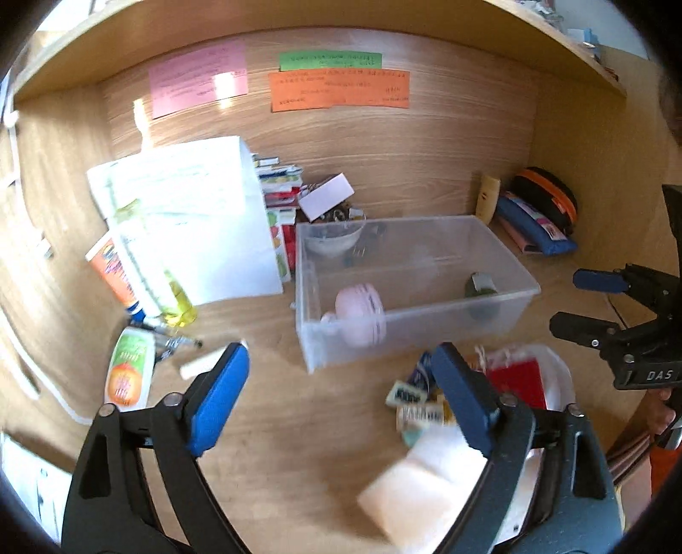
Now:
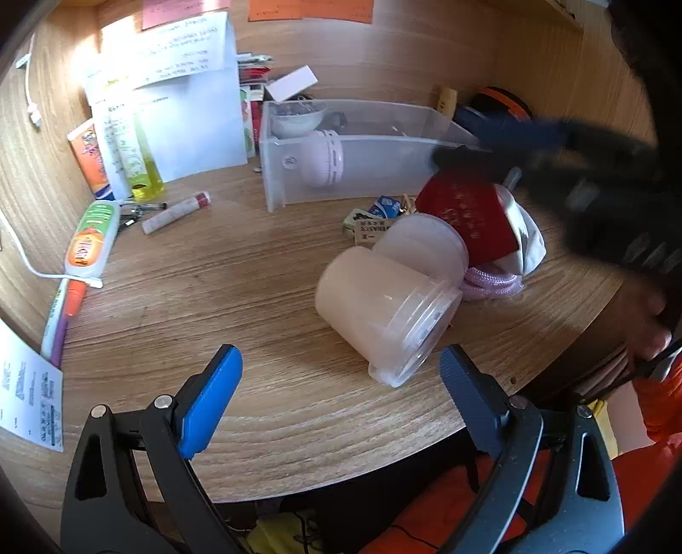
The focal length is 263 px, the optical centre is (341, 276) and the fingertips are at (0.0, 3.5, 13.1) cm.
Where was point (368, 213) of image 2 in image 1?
[410, 386]
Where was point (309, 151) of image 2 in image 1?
[349, 315]
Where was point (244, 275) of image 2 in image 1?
[288, 449]
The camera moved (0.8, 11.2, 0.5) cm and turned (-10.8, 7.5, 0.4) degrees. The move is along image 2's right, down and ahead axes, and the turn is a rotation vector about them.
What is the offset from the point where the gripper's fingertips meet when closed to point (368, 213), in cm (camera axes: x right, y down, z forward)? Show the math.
In image 1: (410, 386)
Lens distortion: too large to triangulate
Depth by eye ≈ 23.5 cm
Right of the camera = (x − centre x) × depth / focal length = (368 − 341) × 23.5 / 263 = 2.4 cm
Down from the camera = (y − centre y) × depth / focal length = (213 − 276) × 23.5 / 263 = -5.6 cm
Offset = (right, down, depth) − fingertips = (2.4, -5.6, 23.5) − (0.0, 3.5, 13.1) = (2.4, -9.1, 10.4) cm
Would the fingertips close on that exact spot? no
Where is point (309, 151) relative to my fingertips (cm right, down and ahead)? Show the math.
In image 1: (349, 315)
Lens distortion: too large to triangulate
Depth by eye ≈ 21.2 cm
Right of the camera ≈ -2.8 cm
Down from the camera ≈ -11.0 cm
Offset = (right, down, depth) − fingertips = (-2.8, -11.0, 21.2) − (0.0, 3.5, 13.1) = (-2.8, -14.5, 8.1) cm
Would the fingertips close on that exact spot? no
